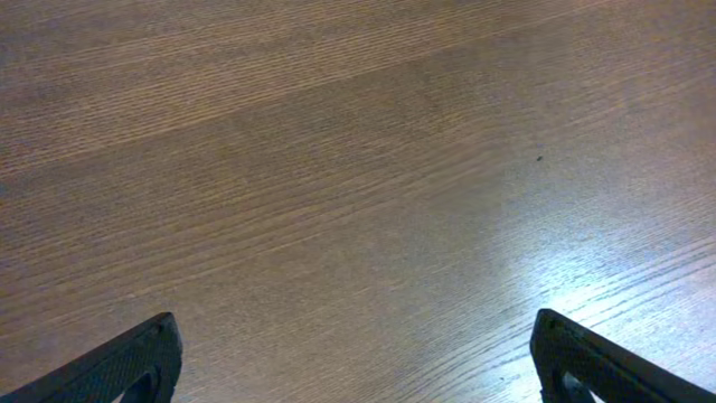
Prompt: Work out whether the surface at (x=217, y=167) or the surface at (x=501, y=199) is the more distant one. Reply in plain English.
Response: Ranking the surface at (x=217, y=167) and the surface at (x=501, y=199) by depth, the farther comes out as the surface at (x=501, y=199).

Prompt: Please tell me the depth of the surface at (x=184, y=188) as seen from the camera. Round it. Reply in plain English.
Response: The camera depth at the surface at (x=184, y=188) is 0.25 metres.

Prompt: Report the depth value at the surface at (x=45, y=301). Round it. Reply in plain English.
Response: The z-distance from the camera to the surface at (x=45, y=301) is 0.23 metres.

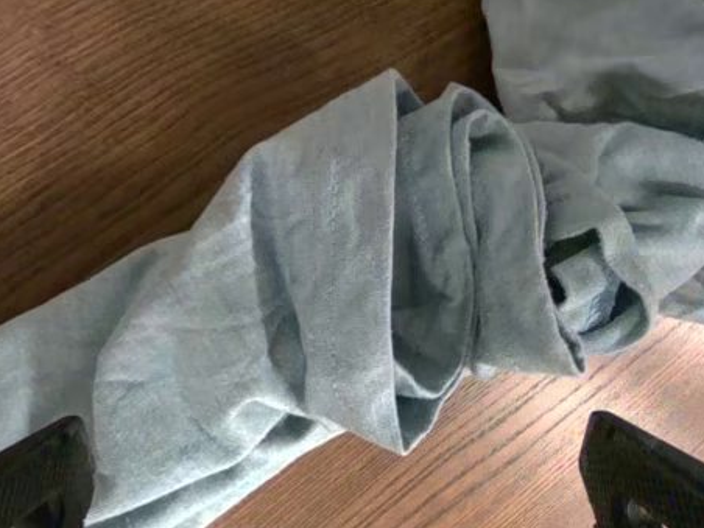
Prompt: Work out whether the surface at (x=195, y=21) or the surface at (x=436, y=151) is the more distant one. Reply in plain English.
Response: Ranking the surface at (x=195, y=21) and the surface at (x=436, y=151) by depth, the farther comes out as the surface at (x=195, y=21).

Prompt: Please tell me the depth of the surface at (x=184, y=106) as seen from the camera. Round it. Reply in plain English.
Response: The camera depth at the surface at (x=184, y=106) is 0.18 metres.

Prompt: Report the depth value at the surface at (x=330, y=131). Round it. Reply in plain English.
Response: The z-distance from the camera to the surface at (x=330, y=131) is 0.14 metres.

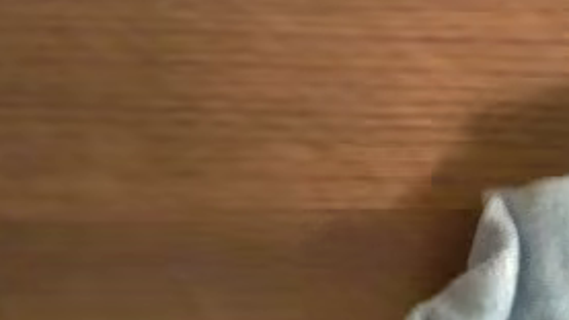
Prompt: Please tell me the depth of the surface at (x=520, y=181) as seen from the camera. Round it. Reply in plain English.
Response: The camera depth at the surface at (x=520, y=181) is 0.10 metres.

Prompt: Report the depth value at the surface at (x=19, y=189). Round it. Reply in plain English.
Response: The z-distance from the camera to the surface at (x=19, y=189) is 0.12 metres.

